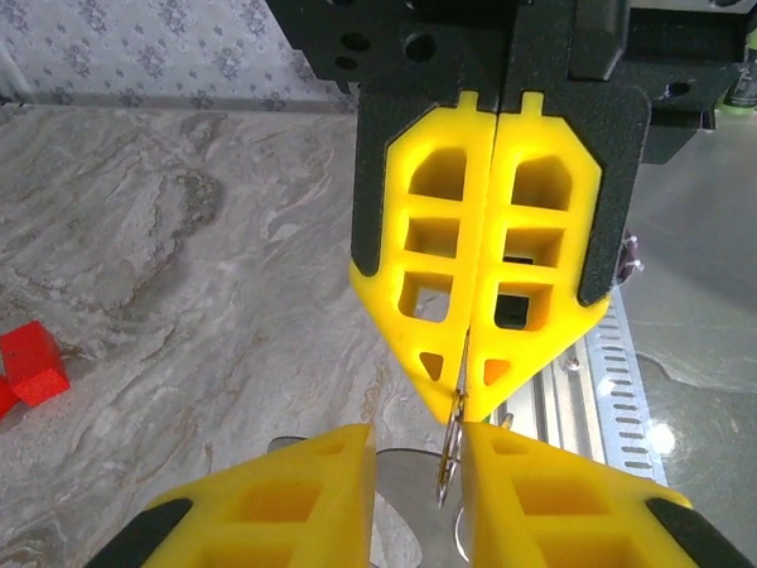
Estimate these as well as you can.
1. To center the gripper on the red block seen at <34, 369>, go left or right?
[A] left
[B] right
A
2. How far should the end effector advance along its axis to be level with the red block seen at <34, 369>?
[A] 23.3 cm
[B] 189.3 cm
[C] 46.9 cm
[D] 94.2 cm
A
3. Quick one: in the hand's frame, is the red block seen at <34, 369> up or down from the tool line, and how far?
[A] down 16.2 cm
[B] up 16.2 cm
A
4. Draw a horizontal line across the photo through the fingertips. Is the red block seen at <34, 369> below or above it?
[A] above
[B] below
A
